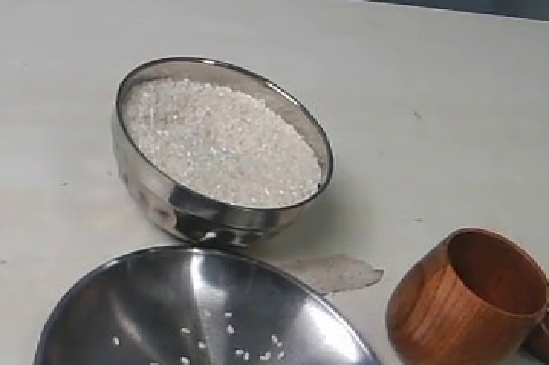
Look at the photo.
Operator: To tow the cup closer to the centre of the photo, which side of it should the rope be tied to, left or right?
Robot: Left
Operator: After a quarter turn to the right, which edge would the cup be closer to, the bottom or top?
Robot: Bottom
